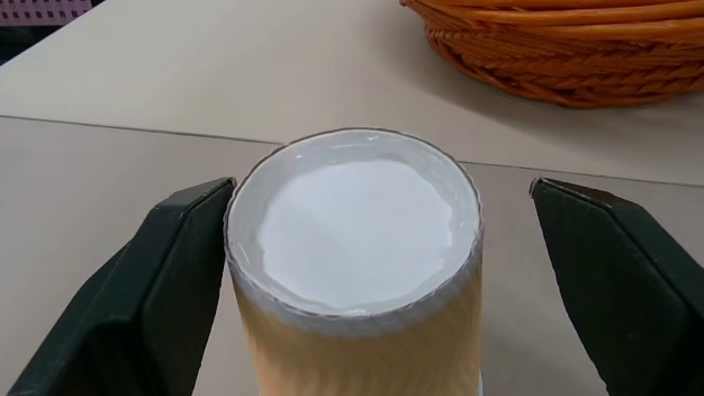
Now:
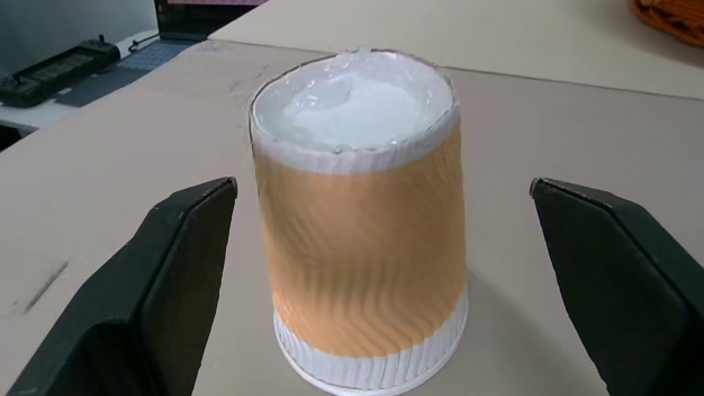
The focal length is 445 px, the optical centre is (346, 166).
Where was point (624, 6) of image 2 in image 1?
[423, 28]
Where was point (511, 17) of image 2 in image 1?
[301, 52]
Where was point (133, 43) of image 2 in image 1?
out of view
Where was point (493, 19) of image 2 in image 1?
[281, 57]
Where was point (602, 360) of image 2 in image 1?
on the gripper
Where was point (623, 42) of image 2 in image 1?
[408, 81]
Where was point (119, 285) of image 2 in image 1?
on the gripper
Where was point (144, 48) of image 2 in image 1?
out of view
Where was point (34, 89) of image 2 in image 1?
out of view
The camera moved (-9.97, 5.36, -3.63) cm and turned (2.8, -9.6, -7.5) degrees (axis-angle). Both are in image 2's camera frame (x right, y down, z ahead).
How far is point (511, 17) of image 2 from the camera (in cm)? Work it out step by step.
Same point in image 1: (301, 52)
Lens distortion: small
Without the rotation = (301, 52) rotated by (-2.8, 9.6, 7.5) degrees = (389, 75)
Disparity in x = 389 - 511 = -122 px
Pixels from centre = 389 - 346 = 43 px
Depth = (focal length * move right - pixels from centre * move ahead) / disparity = (445 * (-9.97) - 43 * (-3.63)) / (-122) = (-4436.65 - (-156.09)) / (-122) = -4280.56 / (-122) = 35.1 cm
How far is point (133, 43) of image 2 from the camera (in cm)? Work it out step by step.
Same point in image 1: out of view, so can't triangulate
Estimated depth ~ 91.2 cm
